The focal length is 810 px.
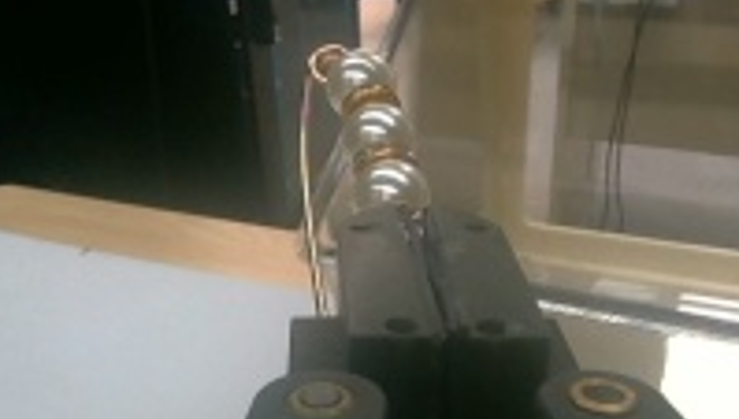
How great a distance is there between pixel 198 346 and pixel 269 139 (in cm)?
127.1

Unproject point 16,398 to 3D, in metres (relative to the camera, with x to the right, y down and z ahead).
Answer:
(-0.189, 0.101, 0.420)

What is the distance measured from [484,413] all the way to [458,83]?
0.153 m

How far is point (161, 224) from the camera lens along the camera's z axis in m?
0.610

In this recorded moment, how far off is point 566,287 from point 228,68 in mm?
1379

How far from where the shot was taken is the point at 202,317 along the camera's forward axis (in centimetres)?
47.6

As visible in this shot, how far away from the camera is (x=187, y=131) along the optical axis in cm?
151.7

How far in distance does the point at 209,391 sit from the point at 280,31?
1.309 metres

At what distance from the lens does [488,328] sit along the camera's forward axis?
8.9cm

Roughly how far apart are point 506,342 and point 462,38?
0.486 feet

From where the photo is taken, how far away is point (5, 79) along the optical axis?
1451 mm

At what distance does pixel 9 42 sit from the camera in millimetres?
1427

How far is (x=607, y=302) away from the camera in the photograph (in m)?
0.257

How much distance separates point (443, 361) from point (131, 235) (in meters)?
0.540

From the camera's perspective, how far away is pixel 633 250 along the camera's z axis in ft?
0.856

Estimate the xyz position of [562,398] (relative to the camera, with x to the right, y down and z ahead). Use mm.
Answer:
(18, 18, 75)

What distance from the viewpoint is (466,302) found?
0.305ft

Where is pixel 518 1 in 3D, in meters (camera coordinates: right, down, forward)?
(0.043, -0.059, 0.239)
